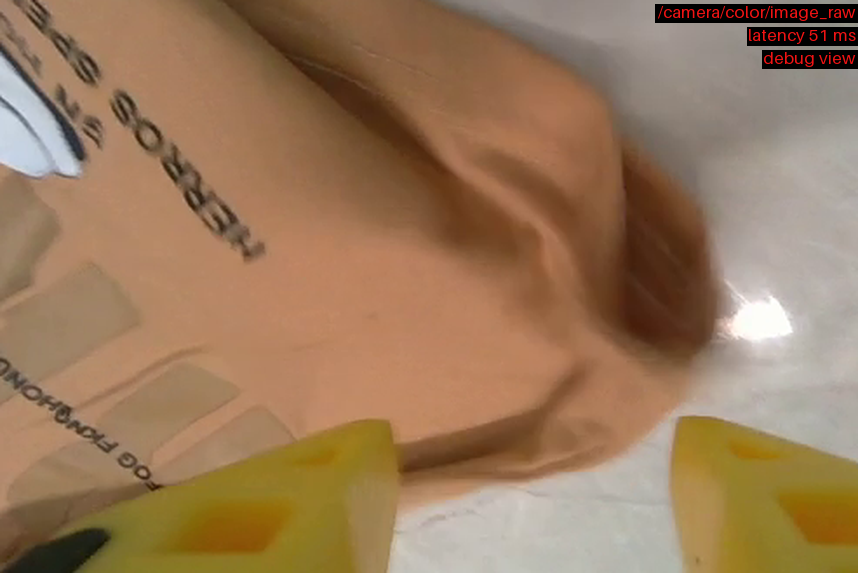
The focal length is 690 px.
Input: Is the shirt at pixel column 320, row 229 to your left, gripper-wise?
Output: Yes
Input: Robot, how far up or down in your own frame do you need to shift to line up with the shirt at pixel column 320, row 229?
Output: Up by 0.010m
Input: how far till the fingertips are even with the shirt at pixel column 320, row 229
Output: 0.045m
